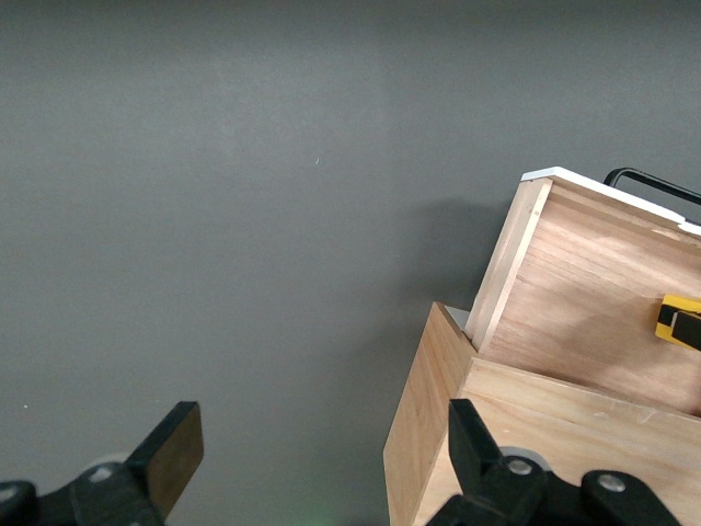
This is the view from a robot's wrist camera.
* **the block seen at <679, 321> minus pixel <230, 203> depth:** -136 mm.
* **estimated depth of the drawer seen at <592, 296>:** 491 mm.
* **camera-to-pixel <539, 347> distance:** 502 mm.
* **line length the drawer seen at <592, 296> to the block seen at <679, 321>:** 85 mm.
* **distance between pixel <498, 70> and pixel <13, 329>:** 776 mm.
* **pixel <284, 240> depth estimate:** 592 mm.
